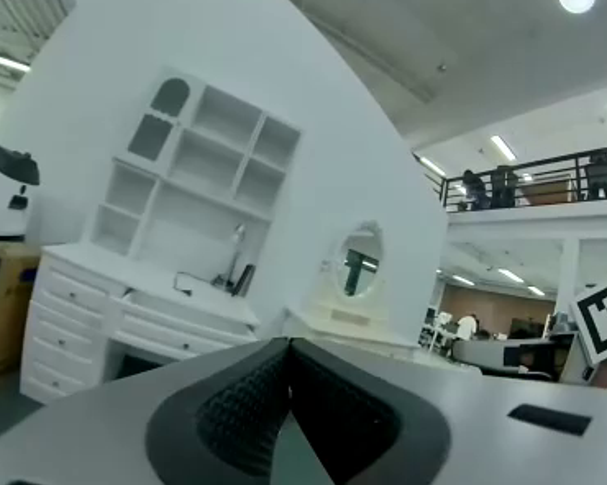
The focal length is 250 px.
Point (386,279) has a depth from the camera of 207 cm.
The depth at point (304,2) is 344 cm.
Point (425,333) is at a depth of 675 cm.
Measured point to point, point (506,159) and point (304,2) are 601 cm apart.
